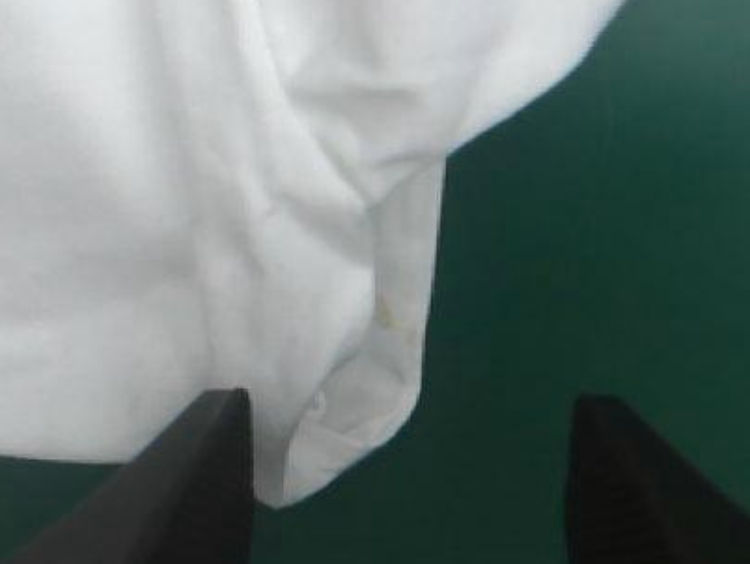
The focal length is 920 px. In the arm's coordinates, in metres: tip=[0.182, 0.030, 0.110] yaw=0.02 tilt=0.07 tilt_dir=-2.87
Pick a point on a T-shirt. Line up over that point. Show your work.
T-shirt: pixel (347, 417)
Going straight down, the gripper lands at: (420, 337)
Gap right in the image ≈ -0.011 m
Gap up in the image ≈ -0.013 m
Image right, in the arm's axes = (cos(yaw), sin(yaw)) = (cos(0.02), sin(0.02)) = (1.000, 0.020)
Image up, in the arm's axes = (-sin(yaw), cos(yaw)) = (-0.020, 1.000)
Move = gap right · image right + gap up · image up = -0.011 · (1.000, 0.020) + (-0.013) · (-0.020, 1.000) = (-0.011, -0.013) m
New position = tip + move = (0.182, 0.030) + (-0.011, -0.013) = (0.171, 0.017) m
Length of the move = √((-0.011)² + (-0.013)²) = 0.017 m
Lined up already (within 0.02 m)? 0.017 < 0.02, so yes
